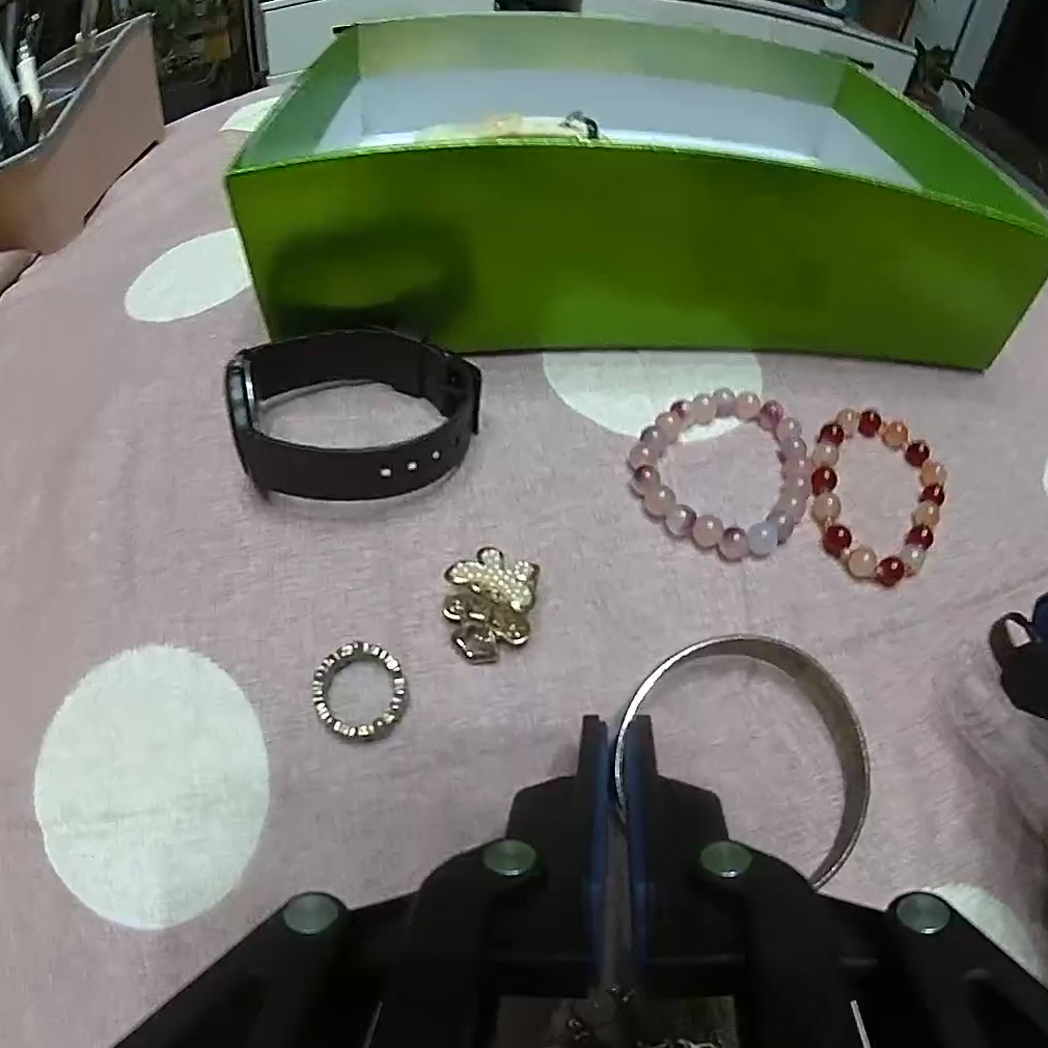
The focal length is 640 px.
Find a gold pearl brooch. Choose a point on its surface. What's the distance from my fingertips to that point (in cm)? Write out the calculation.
Where the fingertips would meet: at (611, 737), depth ≈ 13.1 cm
Gold pearl brooch: at (494, 599), depth ≈ 13.5 cm
Ahead = object depth − fingertip depth = 13.5 − 13.1 = 0.4 cm
Right of the fingertips ≈ -2.5 cm
Down from the fingertips ≈ -2.9 cm
Total distance = √(ahead² + right² + down²) = √(0.4² + (-2.5)² + (-2.9)²) = 3.8 cm
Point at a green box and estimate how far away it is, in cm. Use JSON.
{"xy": [634, 256], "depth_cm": 16.6}
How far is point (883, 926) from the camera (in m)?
0.07
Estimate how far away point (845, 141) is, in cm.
28.8
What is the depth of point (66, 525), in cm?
14.0
